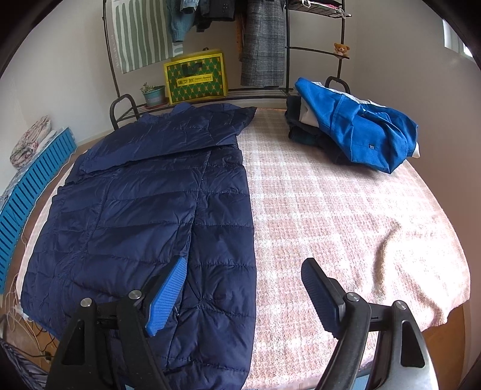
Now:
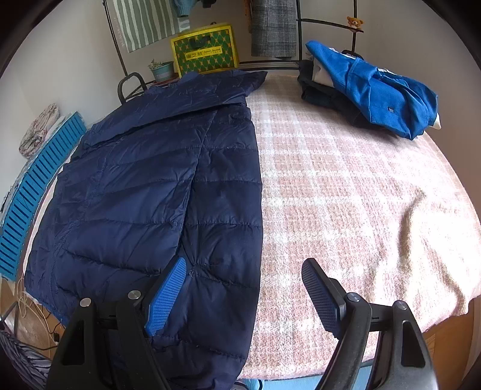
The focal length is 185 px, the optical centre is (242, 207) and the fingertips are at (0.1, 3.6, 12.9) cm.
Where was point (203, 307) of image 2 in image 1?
[211, 333]
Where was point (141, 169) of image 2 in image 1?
[143, 208]
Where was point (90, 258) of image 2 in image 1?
[99, 291]
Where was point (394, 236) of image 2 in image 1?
[369, 266]
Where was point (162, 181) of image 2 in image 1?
[164, 223]
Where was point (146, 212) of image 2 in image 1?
[152, 252]
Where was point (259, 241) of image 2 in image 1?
[253, 279]
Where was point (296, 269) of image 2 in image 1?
[284, 300]
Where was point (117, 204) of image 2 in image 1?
[122, 242]
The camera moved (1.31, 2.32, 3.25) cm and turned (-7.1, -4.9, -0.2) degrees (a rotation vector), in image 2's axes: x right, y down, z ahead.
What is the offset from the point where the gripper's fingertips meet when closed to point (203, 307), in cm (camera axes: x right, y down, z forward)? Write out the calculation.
Same point in image 1: (211, 333)
Lens distortion: noticeable, but triangulation still works here
Without the rotation = (211, 333) rotated by (7.1, 4.9, 0.2) degrees = (228, 301)
Disparity in x = 228 − 203 = 25 px
Pixels from centre = 228 − 242 = -14 px
Depth = (focal length × move right − pixels from centre × move ahead) / disparity = (185 × 1.31 − (-14) × 3.25) / 25 = (242.35 − (-45.5)) / 25 = 287.85 / 25 = 11.5 cm
Right of the camera ≈ -2.7 cm
Down from the camera ≈ 7.1 cm
From the fingertips = (right, down, depth) − fingertips = (-2.7, 7.1, 11.5) − (0.1, 3.6, 12.9) = (-2.8, 3.5, -1.4) cm
If I closed now, would that point be between the fingertips? no
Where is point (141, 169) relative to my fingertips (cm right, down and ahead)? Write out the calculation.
Same point in image 1: (143, 208)
Lens distortion: too large to triangulate
Depth by eye ≈ 22.7 cm
Right of the camera ≈ -14.1 cm
Down from the camera ≈ -5.4 cm
From the fingertips = (right, down, depth) − fingertips = (-14.1, -5.4, 22.7) − (0.1, 3.6, 12.9) = (-14.2, -9.0, 9.8) cm
If I closed now, would that point be between the fingertips? no
